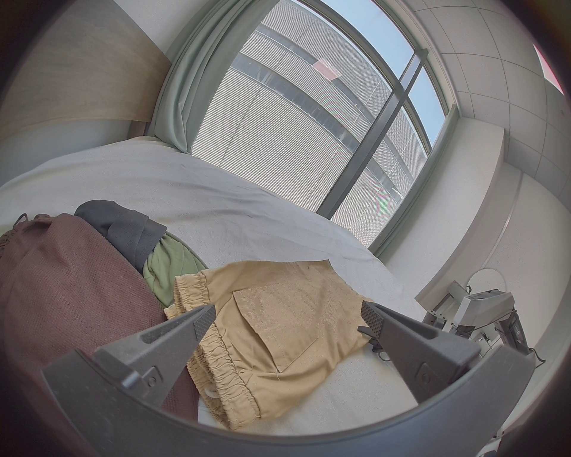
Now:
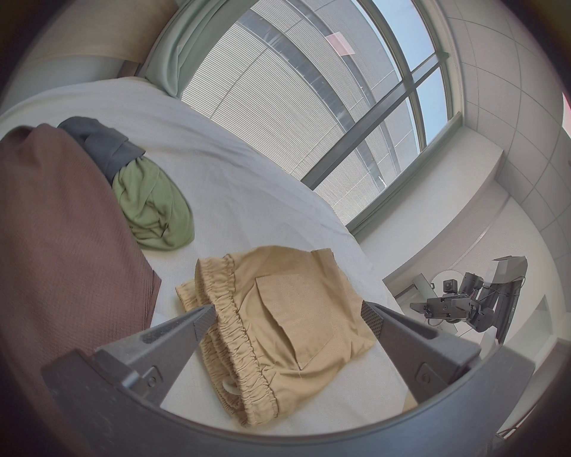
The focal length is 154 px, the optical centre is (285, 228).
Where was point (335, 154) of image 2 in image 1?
[346, 178]
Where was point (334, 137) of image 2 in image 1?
[342, 160]
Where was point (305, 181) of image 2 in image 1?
[322, 208]
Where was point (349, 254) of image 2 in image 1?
[377, 280]
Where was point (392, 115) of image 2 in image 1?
[392, 126]
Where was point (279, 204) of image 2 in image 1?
[299, 247]
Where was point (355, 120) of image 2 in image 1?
[358, 138]
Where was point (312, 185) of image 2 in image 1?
[330, 211]
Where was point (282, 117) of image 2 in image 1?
[288, 152]
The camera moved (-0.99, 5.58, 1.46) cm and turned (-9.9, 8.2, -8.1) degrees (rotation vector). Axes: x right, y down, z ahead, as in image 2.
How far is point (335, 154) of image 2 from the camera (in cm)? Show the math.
Match in image 1: (346, 178)
Lens distortion: too large to triangulate
Estimated depth ≈ 134.3 cm
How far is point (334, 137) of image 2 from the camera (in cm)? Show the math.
Match in image 1: (342, 160)
Lens distortion: too large to triangulate
Estimated depth ≈ 130.1 cm
